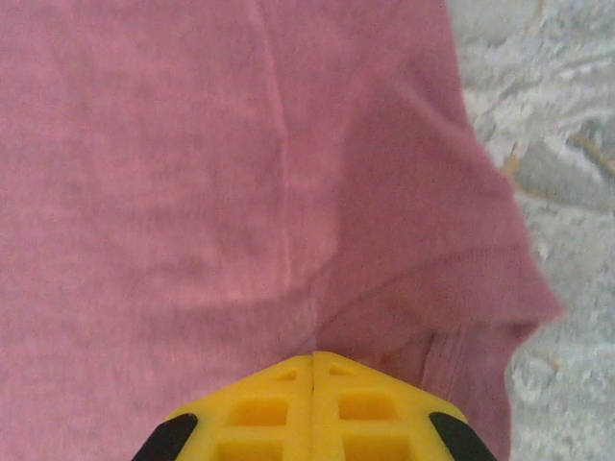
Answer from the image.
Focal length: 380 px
The maroon t-shirt @ <193, 172> is at a depth of 9.3 cm.
The bench @ <557, 116> has a depth from the camera of 8.7 cm.
The Euclidean distance from the bench @ <557, 116> to the maroon t-shirt @ <193, 172> measures 8.8 cm.
In camera coordinates, the spot at pixel <329, 439> has a depth of 5.7 cm.
The depth at the spot at pixel <466, 346> is 9.3 cm.
